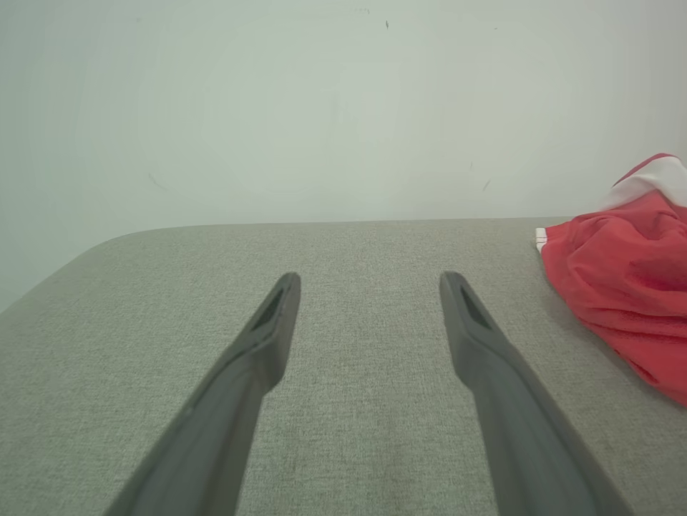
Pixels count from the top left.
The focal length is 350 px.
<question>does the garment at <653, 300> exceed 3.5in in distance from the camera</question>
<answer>Yes</answer>
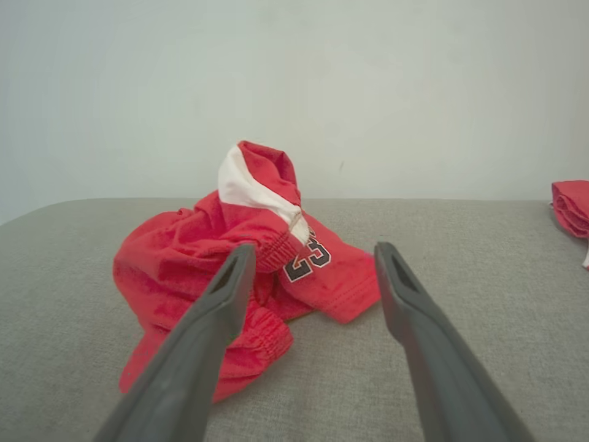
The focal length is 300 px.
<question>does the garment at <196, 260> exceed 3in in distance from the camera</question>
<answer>Yes</answer>
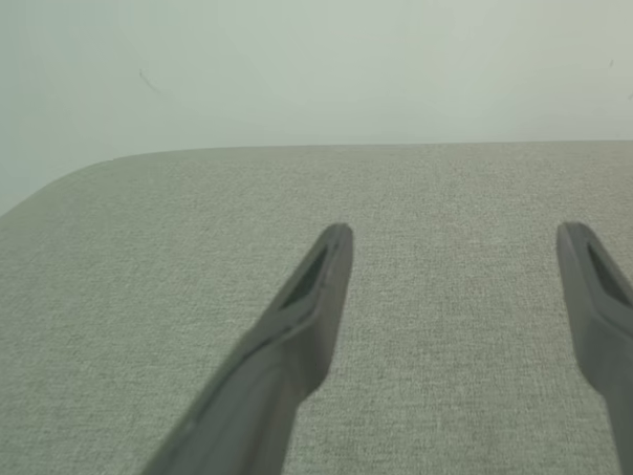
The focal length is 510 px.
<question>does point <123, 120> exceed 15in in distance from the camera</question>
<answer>Yes</answer>
